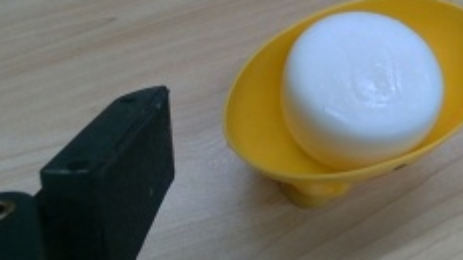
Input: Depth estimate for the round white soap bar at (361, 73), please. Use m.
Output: 0.169
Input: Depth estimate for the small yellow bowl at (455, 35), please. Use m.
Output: 0.204
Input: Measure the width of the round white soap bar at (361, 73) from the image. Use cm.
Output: 6.2
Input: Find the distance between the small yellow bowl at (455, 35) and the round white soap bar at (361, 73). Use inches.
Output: 2.6
